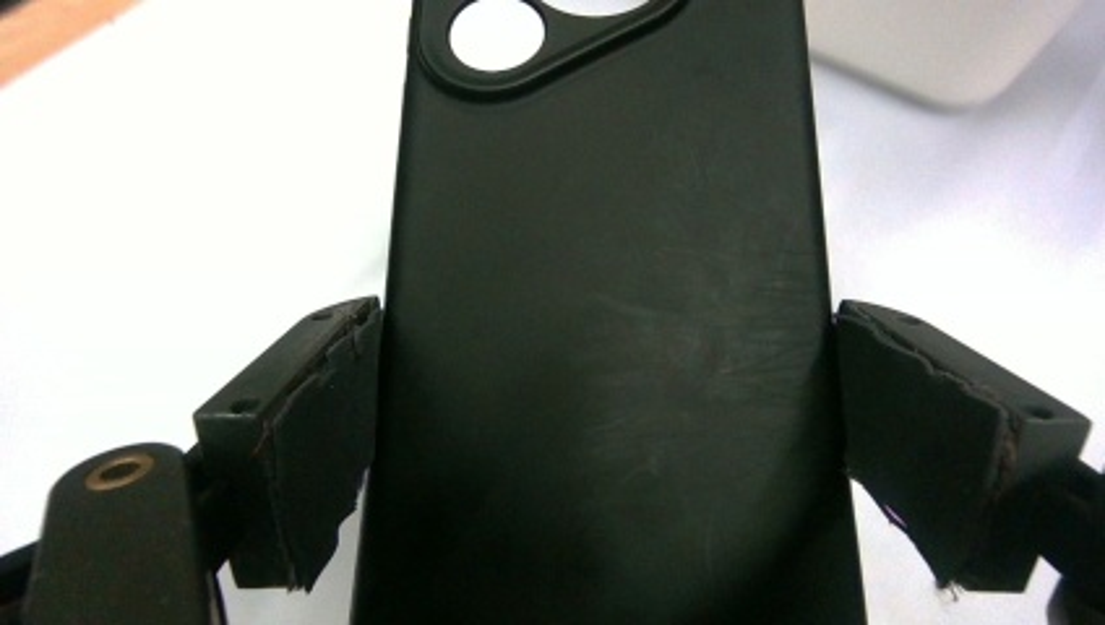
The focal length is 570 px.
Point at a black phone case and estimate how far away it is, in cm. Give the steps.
Location: (608, 488)
Edges: (385, 310), (828, 312)
Size in the image = √((828 - 385)² + (312 - 310)²) = 443 px
Real size ≈ 6.9 cm
Depth = focal length · real size / size in the image = 570 · 6.9 / 443 = 8.9 cm
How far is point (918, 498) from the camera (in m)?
0.072
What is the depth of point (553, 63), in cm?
9.2
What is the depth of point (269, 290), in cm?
19.9
